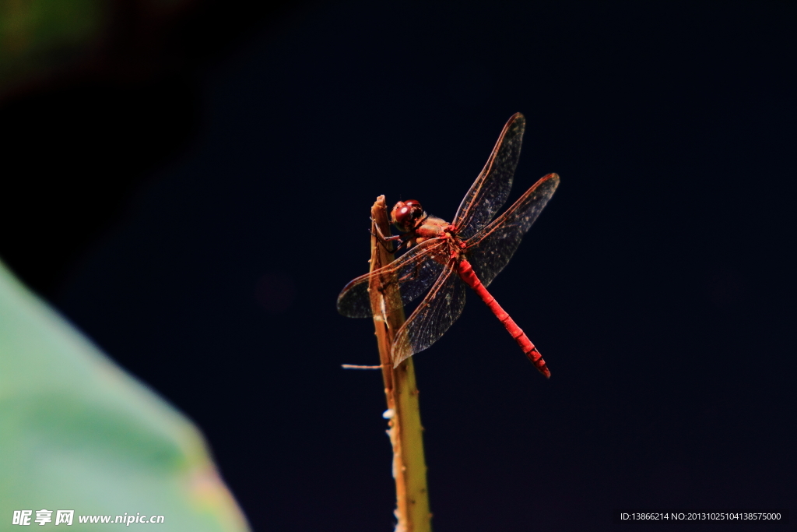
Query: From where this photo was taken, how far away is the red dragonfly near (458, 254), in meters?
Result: Somewhere near 0.104 meters.
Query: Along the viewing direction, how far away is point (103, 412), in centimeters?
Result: 9.6 centimeters.
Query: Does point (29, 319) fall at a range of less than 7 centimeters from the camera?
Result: no
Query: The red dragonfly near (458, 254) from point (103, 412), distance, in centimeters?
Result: Estimated: 5.6 centimeters.
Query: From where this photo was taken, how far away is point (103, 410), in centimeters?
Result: Close to 9.6 centimeters.
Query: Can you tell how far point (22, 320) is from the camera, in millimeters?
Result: About 94 millimeters from the camera.
